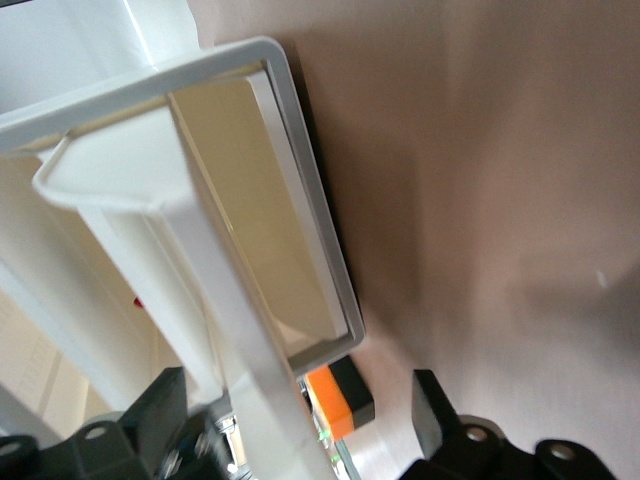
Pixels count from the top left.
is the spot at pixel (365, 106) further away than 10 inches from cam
no

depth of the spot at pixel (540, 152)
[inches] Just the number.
4.1

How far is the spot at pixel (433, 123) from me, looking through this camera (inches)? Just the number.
5.6

